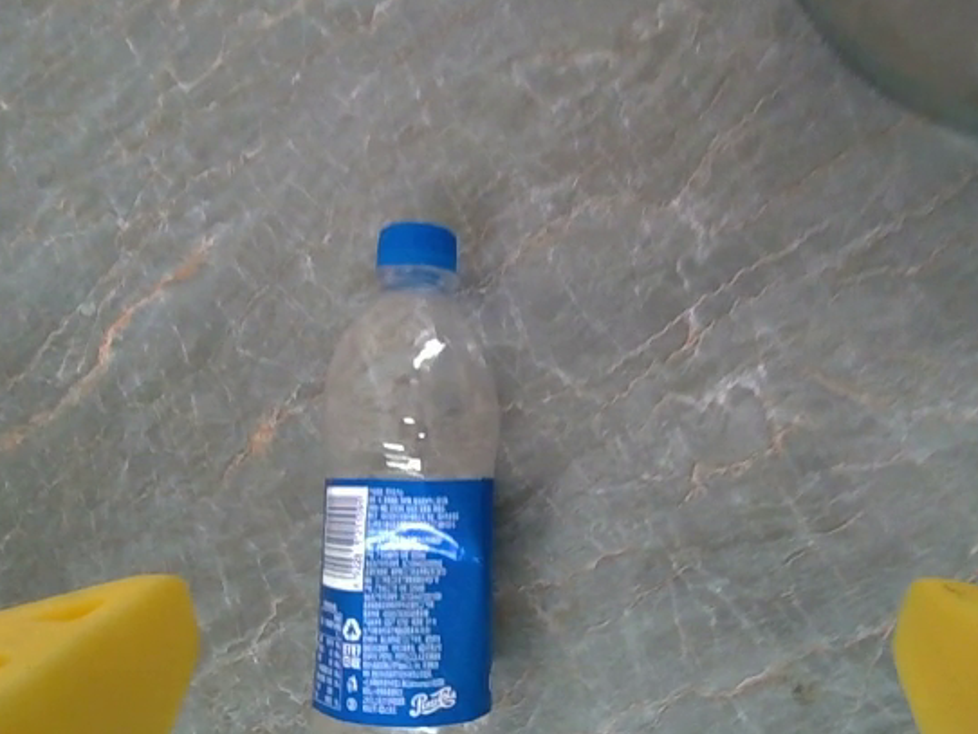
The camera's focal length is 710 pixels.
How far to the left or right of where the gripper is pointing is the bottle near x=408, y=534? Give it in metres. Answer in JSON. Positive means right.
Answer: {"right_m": -0.043}
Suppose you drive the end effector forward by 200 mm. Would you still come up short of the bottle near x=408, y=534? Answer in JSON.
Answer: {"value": false}
